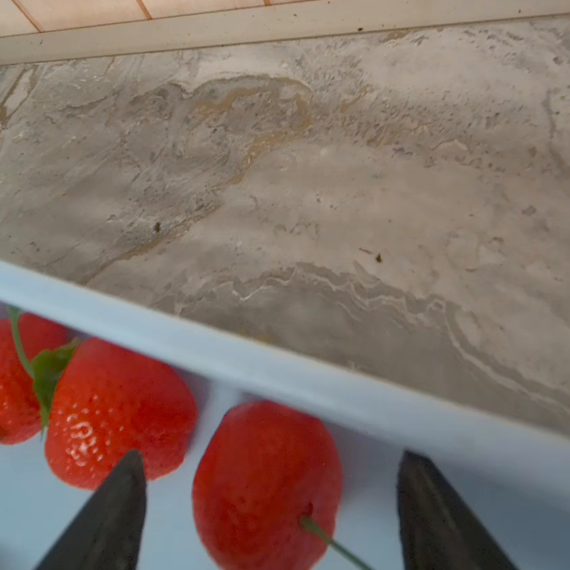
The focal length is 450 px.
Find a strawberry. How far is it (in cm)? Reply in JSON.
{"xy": [124, 401], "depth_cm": 12.3}
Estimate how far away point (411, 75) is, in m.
0.17
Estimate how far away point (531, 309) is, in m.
0.13
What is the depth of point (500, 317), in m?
0.13
